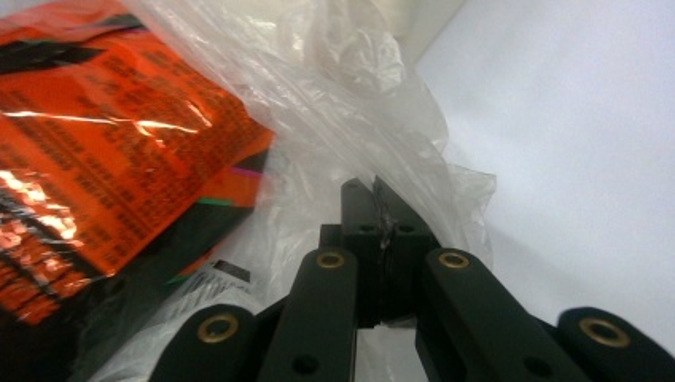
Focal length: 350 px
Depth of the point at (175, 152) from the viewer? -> 0.123 metres.
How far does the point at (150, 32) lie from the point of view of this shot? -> 0.137 metres.
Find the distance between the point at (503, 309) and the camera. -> 0.059 metres.
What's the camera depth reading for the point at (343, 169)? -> 0.149 metres.
